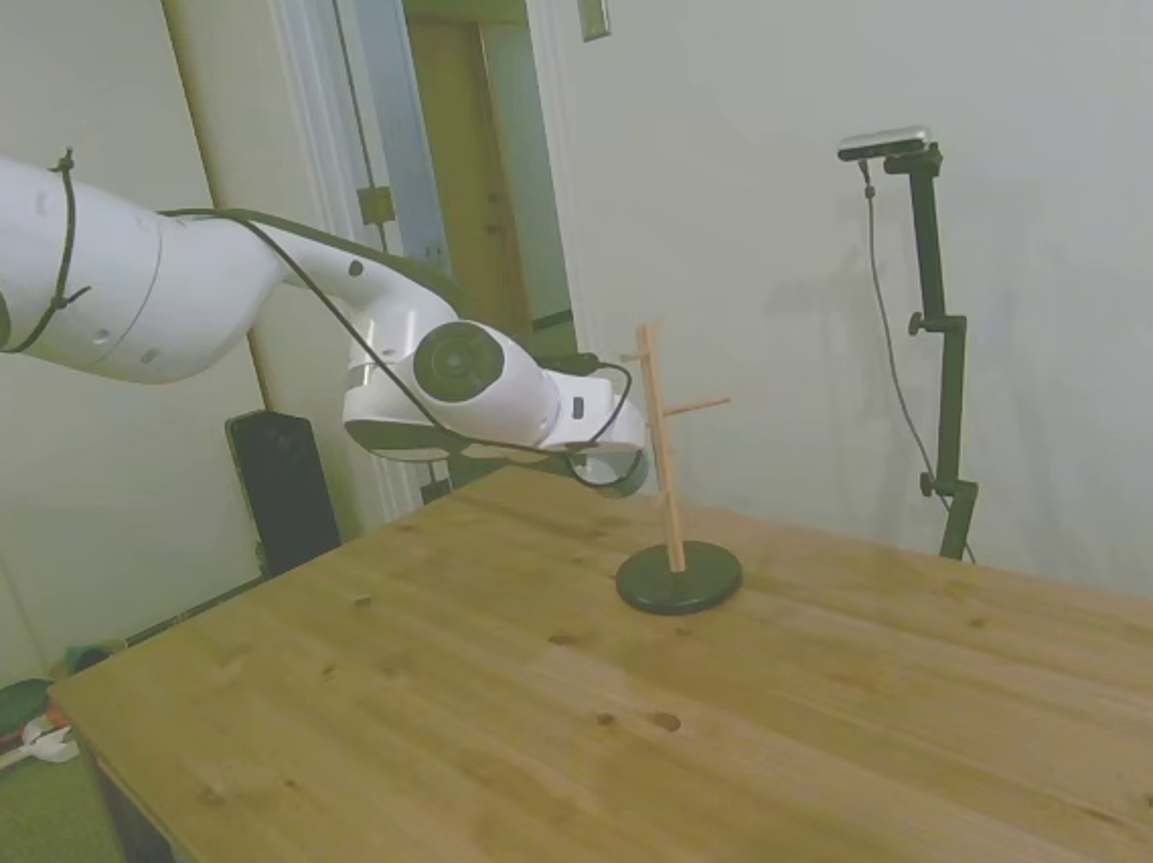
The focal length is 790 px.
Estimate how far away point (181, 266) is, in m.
0.494
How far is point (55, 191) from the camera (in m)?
0.447
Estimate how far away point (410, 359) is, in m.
0.641
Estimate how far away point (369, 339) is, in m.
0.689
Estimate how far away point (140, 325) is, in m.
0.477
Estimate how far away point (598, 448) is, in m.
0.822
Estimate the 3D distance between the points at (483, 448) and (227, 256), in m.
0.354
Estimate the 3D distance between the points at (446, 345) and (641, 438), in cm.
25.3
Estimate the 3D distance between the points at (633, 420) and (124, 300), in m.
0.450
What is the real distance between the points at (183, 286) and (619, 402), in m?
0.398
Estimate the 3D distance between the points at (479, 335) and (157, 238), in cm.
22.9
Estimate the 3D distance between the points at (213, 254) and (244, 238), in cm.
3.8
